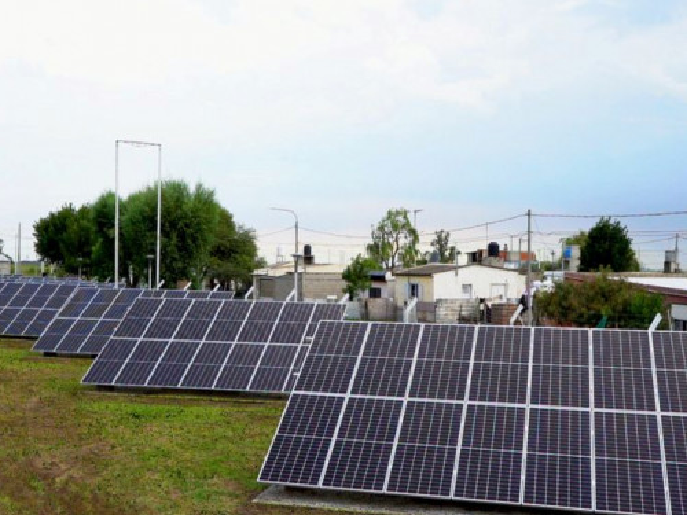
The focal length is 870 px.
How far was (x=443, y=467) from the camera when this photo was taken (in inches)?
488

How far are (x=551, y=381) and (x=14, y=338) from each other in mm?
32568

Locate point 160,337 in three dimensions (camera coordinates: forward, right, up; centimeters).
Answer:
(2388, -503, -219)

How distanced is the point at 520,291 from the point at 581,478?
50201 mm

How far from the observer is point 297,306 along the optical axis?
24.3 meters

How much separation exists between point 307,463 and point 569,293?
29.6 meters

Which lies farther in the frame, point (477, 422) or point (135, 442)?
point (135, 442)

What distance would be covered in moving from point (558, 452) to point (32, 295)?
120ft

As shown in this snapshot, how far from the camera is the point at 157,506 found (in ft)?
43.0

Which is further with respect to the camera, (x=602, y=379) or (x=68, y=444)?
(x=68, y=444)

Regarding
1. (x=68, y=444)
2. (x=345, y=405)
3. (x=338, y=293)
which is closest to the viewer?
(x=345, y=405)

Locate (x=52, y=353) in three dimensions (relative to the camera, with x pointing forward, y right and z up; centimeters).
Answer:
(3227, -1076, -356)

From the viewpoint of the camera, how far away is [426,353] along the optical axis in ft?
47.8

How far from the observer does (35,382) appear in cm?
2587

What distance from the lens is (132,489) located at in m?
14.0

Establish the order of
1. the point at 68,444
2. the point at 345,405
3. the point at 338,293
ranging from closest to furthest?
the point at 345,405 < the point at 68,444 < the point at 338,293

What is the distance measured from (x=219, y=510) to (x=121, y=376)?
35.5ft

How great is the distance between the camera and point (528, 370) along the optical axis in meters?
13.7

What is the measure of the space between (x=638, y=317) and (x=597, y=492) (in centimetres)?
2690

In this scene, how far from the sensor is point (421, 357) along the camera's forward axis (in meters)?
14.5

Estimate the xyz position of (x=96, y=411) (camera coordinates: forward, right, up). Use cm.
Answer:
(2073, -587, -366)

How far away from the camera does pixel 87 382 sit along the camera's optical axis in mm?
22823

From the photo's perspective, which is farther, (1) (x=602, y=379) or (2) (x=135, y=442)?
(2) (x=135, y=442)
